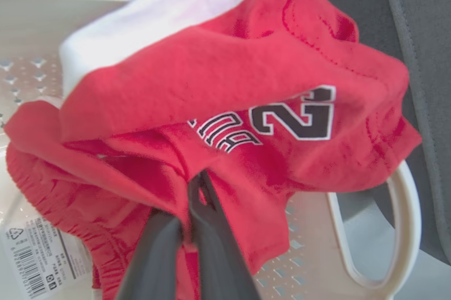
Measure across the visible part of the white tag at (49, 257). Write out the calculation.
Actual size ≈ 5.9 cm
Opposite edges: (35, 218), (61, 289)
Size in the image = √((61 - 35)² + (289 - 218)²) = 76 px
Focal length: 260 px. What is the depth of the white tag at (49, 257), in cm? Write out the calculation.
Depth = focal length · actual size / size in the image = 260 · 5.9 / 76 = 20.2 cm
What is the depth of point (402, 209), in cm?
11.2
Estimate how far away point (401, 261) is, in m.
0.118
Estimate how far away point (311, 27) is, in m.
0.095
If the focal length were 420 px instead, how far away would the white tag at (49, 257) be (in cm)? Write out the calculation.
Depth = focal length · actual size / size in the image = 420 · 5.9 / 76 = 32.6 cm
